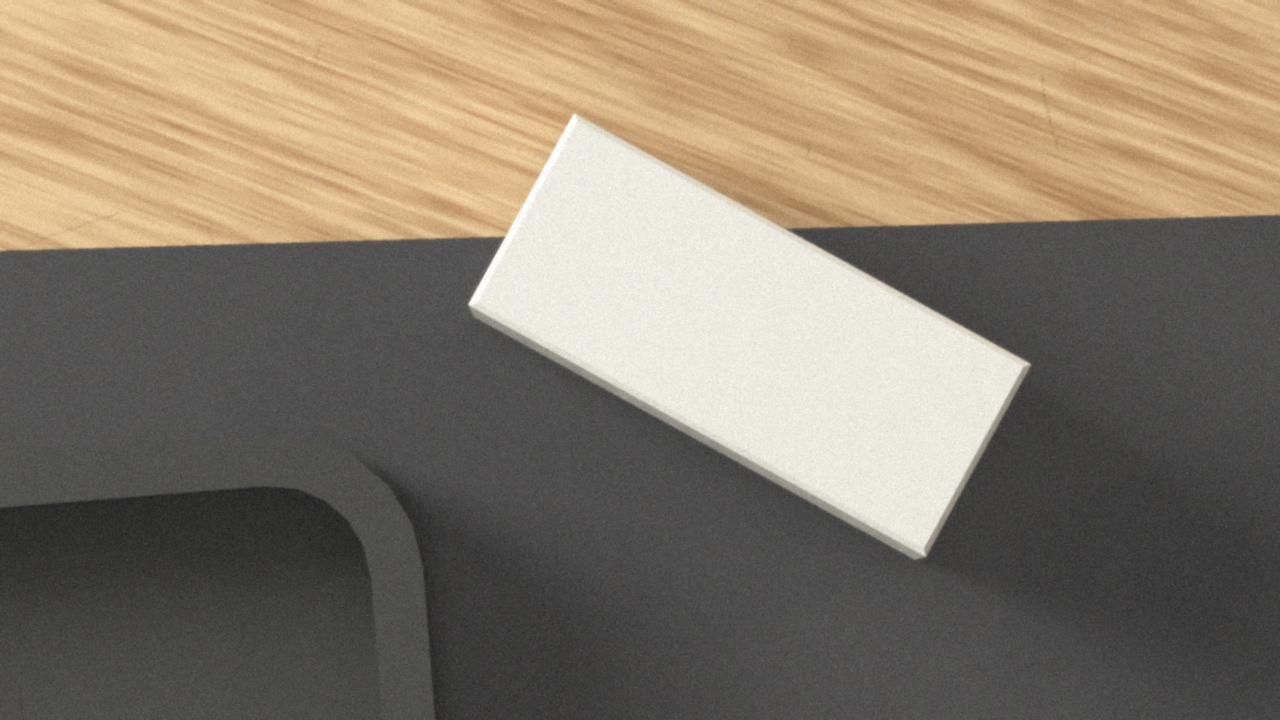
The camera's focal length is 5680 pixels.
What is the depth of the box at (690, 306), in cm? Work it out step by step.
Real span ~ 6.9 cm
Opposite edges: (520, 213), (976, 463)
Span in pixels = sqrt((976 - 520)**2 + (463 - 213)**2) = 520 px
Depth = focal length * real span / span in pixels = 5680 * 6.9 / 520 = 75.4 cm
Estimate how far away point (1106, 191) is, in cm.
78.6
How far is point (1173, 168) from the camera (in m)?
0.786
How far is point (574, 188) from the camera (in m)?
0.754
